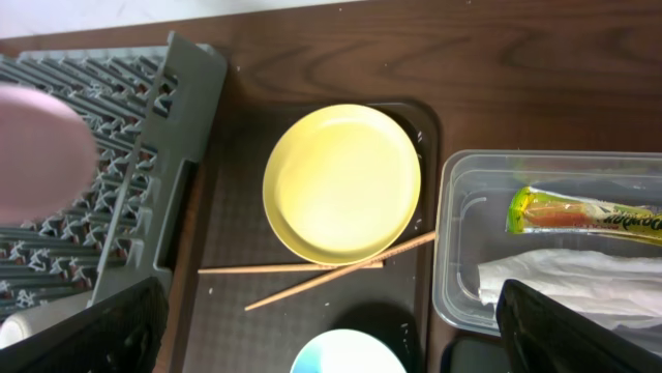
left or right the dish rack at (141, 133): left
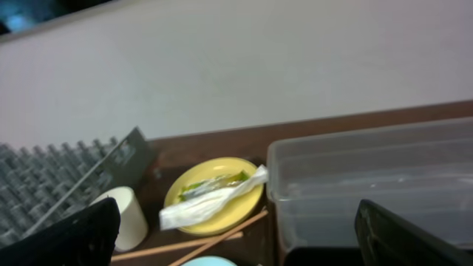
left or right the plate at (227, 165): left
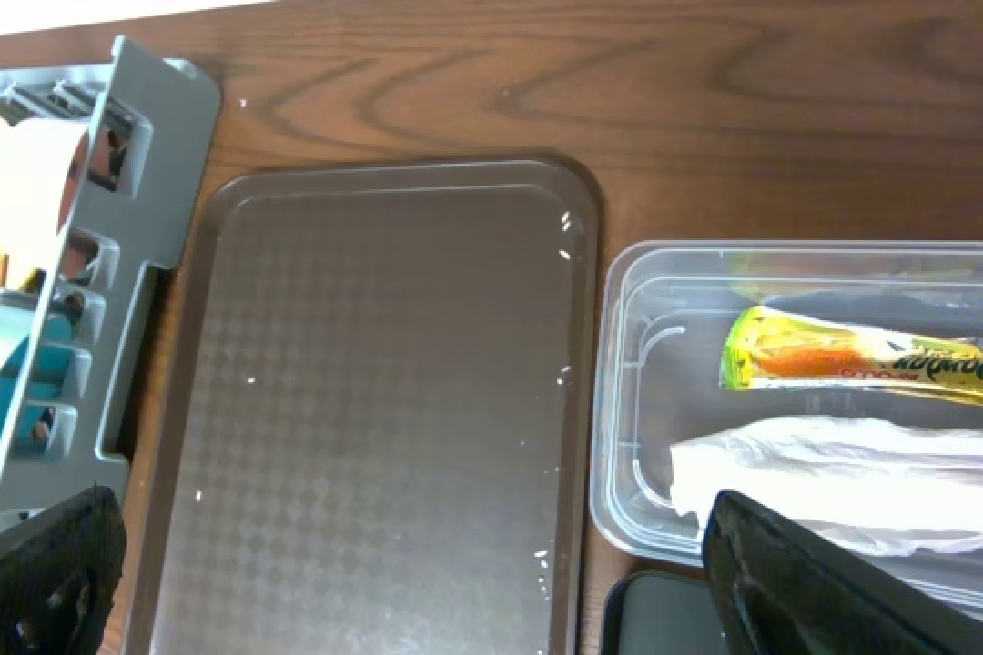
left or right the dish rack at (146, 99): left
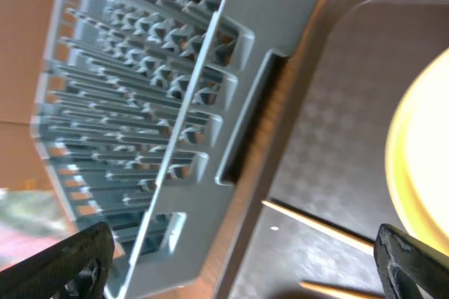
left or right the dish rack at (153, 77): left
